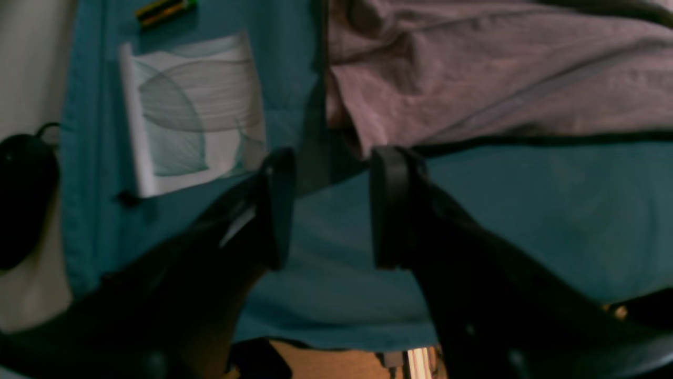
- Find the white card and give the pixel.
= (x=196, y=112)
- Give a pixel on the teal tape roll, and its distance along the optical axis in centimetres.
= teal tape roll not found
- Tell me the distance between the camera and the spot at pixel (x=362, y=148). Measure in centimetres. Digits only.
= 21.8
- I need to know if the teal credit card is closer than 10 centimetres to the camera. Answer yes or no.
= not visible
